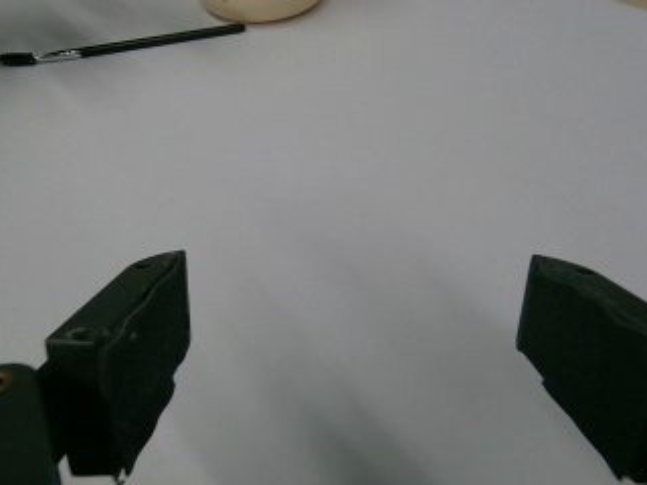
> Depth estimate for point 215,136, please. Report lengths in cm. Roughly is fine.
24 cm
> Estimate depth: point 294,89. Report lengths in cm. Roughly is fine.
27 cm
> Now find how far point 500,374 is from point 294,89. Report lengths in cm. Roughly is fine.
20 cm
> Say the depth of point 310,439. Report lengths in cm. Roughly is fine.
14 cm
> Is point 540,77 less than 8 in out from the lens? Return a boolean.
false
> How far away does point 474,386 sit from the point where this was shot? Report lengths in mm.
153 mm
